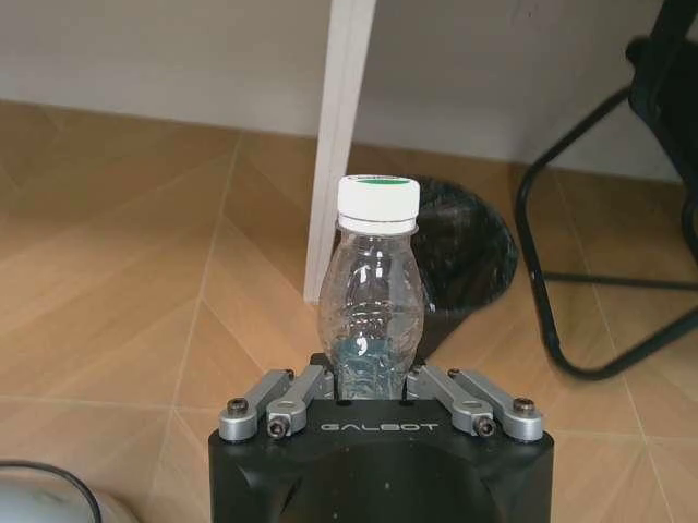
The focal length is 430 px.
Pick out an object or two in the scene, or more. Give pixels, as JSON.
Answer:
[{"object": "empty bottle", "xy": [373, 295]}]

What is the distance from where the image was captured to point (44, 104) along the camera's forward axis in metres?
1.016
